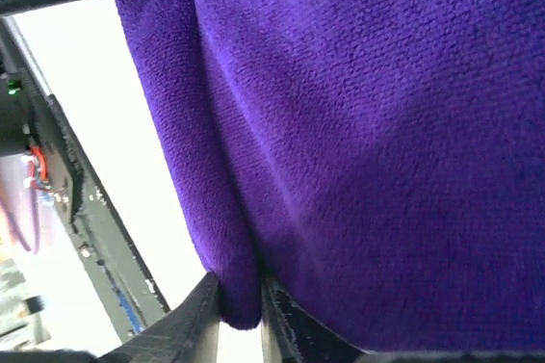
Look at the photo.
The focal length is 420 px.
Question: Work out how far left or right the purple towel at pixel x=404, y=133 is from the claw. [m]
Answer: Right: 0.035 m

